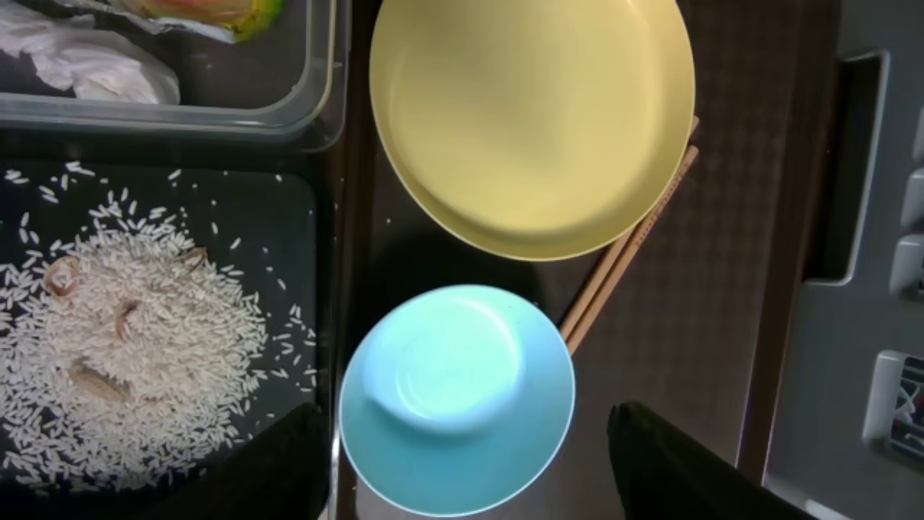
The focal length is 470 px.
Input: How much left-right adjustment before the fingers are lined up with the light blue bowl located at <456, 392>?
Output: Approximately 5 mm to the left.
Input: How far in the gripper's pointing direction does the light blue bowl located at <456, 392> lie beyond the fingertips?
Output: Something like 143 mm.
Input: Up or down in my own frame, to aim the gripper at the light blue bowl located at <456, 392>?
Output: Shift down.
